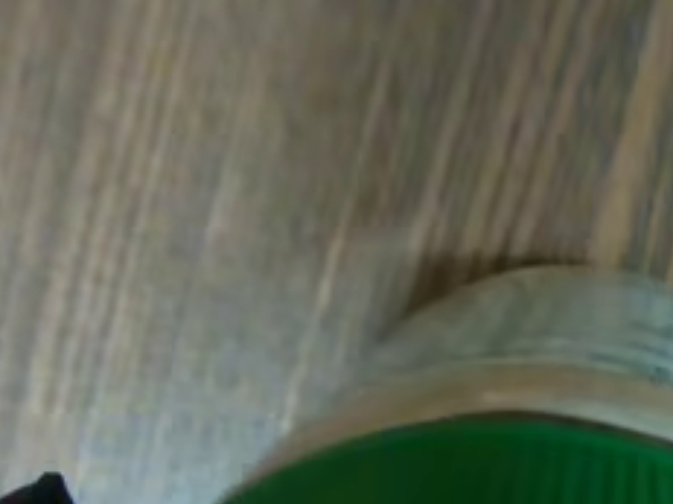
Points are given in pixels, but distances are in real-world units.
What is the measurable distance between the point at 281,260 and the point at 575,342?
0.177 ft

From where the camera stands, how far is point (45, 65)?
136 mm

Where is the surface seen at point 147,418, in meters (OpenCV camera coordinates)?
(-0.025, 0.023, 0.140)

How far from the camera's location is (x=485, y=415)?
0.071 meters

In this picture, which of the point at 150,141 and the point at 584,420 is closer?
the point at 584,420

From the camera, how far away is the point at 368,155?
12.4cm

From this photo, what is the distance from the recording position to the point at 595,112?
11.4 cm

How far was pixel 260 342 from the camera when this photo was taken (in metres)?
0.133

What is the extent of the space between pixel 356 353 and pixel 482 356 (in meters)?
0.045

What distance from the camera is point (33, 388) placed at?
14.5 centimetres

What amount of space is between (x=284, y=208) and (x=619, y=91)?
1.83 inches

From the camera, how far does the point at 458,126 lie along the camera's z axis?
12.0 cm

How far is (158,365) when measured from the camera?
0.138 metres

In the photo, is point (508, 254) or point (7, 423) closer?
point (508, 254)

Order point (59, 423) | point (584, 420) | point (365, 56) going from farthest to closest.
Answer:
point (59, 423), point (365, 56), point (584, 420)

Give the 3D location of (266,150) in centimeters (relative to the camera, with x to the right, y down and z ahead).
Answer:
(-0.9, -1.3, 12.8)

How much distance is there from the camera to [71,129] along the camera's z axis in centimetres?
13.6

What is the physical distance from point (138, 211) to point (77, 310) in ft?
0.056

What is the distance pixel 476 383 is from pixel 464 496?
0.056ft

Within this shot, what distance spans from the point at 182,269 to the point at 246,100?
0.97 inches

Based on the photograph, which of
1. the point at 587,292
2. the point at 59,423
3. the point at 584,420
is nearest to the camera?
the point at 584,420

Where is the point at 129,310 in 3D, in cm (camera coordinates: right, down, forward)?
(-2.7, 0.8, 13.8)
